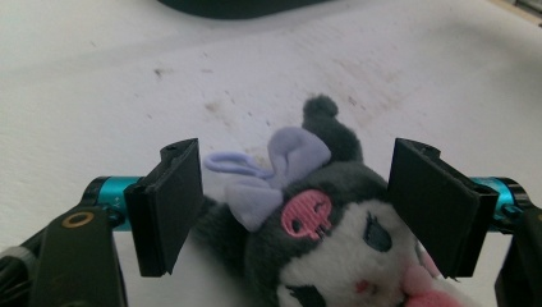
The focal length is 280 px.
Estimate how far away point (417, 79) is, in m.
0.25
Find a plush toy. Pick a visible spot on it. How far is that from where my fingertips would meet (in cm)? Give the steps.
Where the fingertips would meet: at (294, 171), depth ≈ 11.4 cm
Plush toy: at (306, 233), depth ≈ 9.2 cm
Ahead = object depth - fingertip depth = 9.2 - 11.4 = -2.2 cm
Right of the fingertips ≈ 0.2 cm
Down from the fingertips ≈ 1.9 cm
Total distance = sqrt(ahead^2 + right^2 + down^2) = sqrt((-2.2)^2 + 0.2^2 + 1.9^2) = 2.9 cm
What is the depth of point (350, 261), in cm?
10.0
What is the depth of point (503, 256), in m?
0.16
